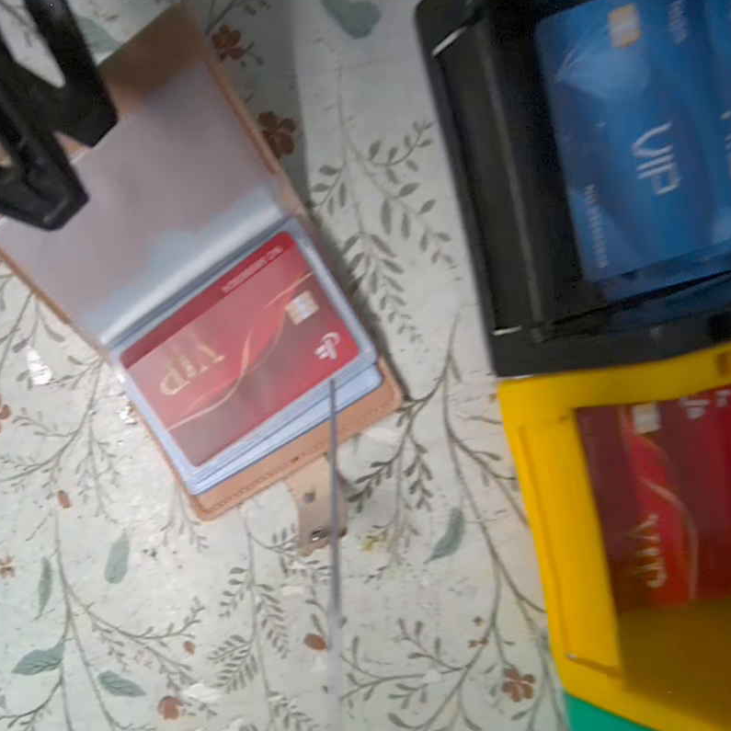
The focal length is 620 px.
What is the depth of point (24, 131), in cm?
13.5
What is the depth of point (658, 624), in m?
0.247
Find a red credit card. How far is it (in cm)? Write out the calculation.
Position in the image: (257, 337)
Endpoints: (154, 414), (324, 290)
Span in the image = sqrt((324 - 154)**2 + (414 - 290)**2) = 210 px
True span ~ 8.6 cm
Distance = focal length * true span / span in the image = 620 * 8.6 / 210 = 25.4 cm
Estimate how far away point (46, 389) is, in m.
0.276
